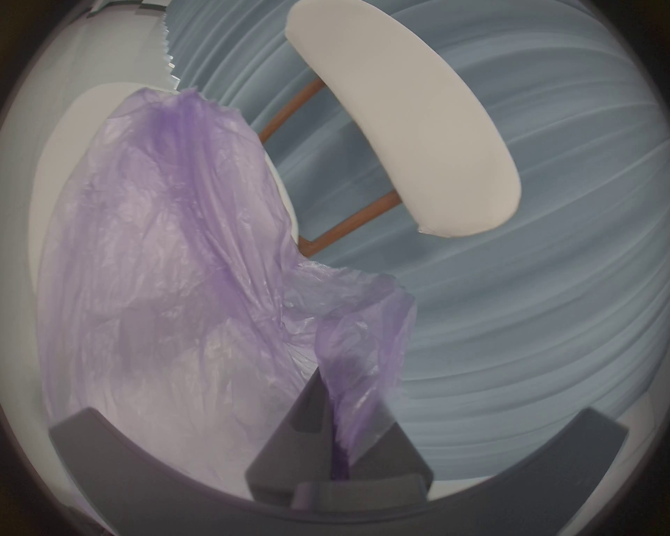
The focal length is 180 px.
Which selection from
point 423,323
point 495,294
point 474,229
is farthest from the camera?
point 423,323

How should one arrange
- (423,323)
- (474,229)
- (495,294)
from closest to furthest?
(474,229)
(495,294)
(423,323)

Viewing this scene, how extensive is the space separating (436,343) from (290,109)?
816 millimetres

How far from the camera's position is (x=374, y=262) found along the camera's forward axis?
506 mm

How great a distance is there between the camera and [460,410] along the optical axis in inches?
22.95

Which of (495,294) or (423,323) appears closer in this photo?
(495,294)

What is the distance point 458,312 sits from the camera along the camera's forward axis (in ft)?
1.438

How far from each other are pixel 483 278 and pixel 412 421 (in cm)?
76.1

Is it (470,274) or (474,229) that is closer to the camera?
(474,229)

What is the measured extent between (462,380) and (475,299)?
40.6 cm

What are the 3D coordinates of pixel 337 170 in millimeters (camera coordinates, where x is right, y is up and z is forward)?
(6, 277, 465)

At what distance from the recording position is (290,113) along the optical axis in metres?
0.313

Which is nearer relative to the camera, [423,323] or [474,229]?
[474,229]

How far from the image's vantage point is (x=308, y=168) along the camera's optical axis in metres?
0.474

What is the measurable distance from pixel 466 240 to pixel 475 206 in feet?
0.867

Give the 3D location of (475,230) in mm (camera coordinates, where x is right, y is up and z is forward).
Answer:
(148, 41, 158)

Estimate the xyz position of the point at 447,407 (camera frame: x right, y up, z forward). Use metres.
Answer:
(0.528, -0.650, 0.628)

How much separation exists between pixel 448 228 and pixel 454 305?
0.381 meters

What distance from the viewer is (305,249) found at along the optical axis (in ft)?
1.283

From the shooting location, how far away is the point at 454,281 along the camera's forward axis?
481mm

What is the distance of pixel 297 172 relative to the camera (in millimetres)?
485

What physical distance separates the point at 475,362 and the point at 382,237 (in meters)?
0.528

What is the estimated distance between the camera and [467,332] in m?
0.521
